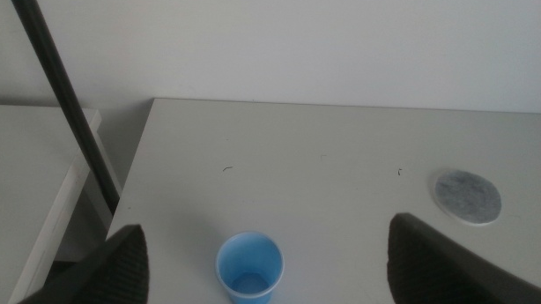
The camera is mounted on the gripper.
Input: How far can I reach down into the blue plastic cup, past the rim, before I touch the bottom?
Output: Approximately 0.076 metres
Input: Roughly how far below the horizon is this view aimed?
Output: Approximately 47 deg
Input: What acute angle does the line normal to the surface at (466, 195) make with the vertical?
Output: Approximately 2 deg
